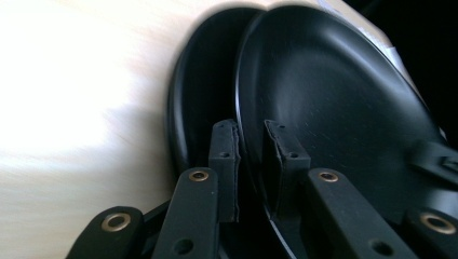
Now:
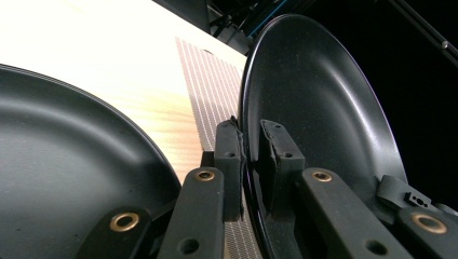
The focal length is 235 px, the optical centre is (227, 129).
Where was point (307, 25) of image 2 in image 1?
moved
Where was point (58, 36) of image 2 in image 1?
out of view
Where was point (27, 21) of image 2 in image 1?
out of view
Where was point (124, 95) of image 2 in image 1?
hidden
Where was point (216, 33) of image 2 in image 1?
out of view
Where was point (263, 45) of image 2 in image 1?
moved
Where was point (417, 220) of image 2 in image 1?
on the gripper
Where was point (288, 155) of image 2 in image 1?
on the gripper
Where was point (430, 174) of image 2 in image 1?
out of view
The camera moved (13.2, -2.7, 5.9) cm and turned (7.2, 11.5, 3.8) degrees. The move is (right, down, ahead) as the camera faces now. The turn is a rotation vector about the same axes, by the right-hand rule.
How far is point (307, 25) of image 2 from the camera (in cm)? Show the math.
In image 1: it moved, so can't triangulate
Estimated depth ≈ 20.2 cm
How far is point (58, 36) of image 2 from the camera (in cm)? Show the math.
In image 1: out of view, so can't triangulate
Estimated depth ≈ 22.9 cm
